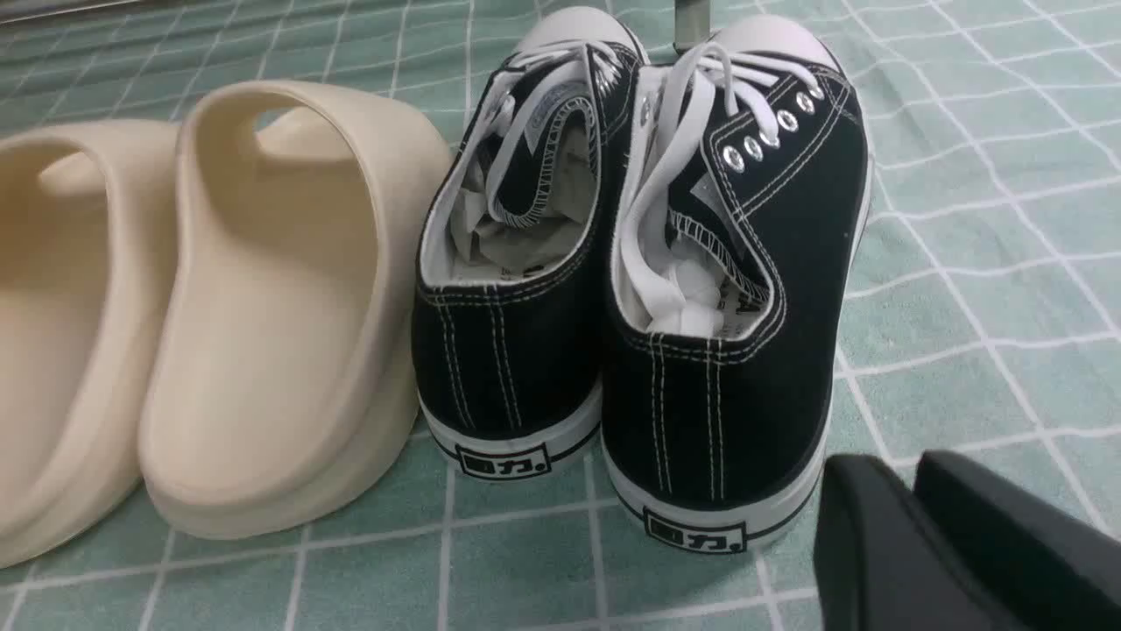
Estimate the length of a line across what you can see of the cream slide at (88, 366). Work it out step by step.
True span ≈ 16.0 cm
Edges: (88, 124), (88, 527)
Apparent span = 527 - 124 = 403 px
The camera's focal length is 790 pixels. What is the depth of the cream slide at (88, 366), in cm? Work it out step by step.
Distance from the camera = focal length * true span / apparent span = 790 * 16.0 / 403 = 31.4 cm
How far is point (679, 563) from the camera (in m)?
0.242
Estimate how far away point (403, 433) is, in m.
0.287
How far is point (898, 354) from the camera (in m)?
0.289
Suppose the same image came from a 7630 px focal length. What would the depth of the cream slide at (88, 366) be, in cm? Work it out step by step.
Distance from the camera = focal length * true span / apparent span = 7630 * 16.0 / 403 = 302.9 cm
